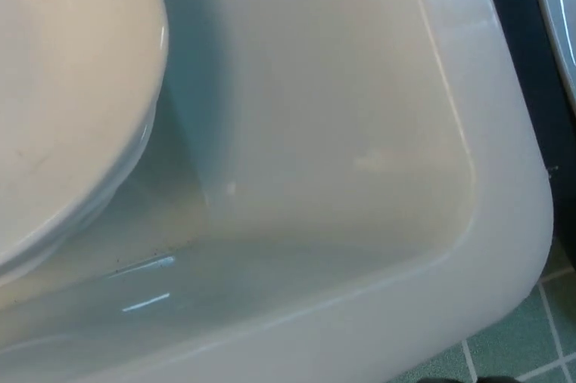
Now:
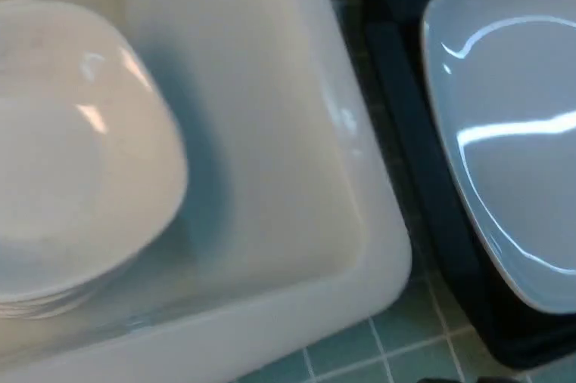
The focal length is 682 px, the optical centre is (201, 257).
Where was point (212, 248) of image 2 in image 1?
[224, 175]
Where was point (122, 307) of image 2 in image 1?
[102, 261]
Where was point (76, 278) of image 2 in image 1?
[11, 243]
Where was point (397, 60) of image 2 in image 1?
out of view
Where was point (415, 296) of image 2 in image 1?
hidden
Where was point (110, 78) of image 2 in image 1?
out of view
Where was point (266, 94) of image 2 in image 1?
out of view
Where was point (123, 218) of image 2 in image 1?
[84, 145]
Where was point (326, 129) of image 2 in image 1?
out of view
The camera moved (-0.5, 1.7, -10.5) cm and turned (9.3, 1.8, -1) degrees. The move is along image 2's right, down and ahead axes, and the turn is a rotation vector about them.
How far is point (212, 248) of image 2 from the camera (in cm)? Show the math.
Same point in image 1: (224, 175)
Lens distortion: small
With the camera's turn undone = (224, 175) rotated by (-9.3, -1.8, 1) degrees = (203, 286)
Parallax in y = 286 - 248 = 38 px
Pixels from centre = 286 - 257 = 29 px
Depth = (focal length * move down - pixels from centre * move ahead) / parallax = (682 * 1.7 - 29 * (-10.5)) / 38 = (1159.4 - (-304.5)) / 38 = 1463.9 / 38 = 38.5 cm
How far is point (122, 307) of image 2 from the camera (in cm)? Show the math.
Same point in image 1: (102, 261)
Lens distortion: small
With the camera's turn undone = (102, 261) rotated by (-9.3, -1.8, 1) degrees = (77, 371)
Parallax in y = 371 - 307 = 64 px
Pixels from centre = 371 - 257 = 114 px
Depth = (focal length * move down - pixels from centre * move ahead) / parallax = (682 * 1.7 - 114 * (-10.5)) / 64 = (1159.4 - (-1197)) / 64 = 2356.4 / 64 = 36.8 cm
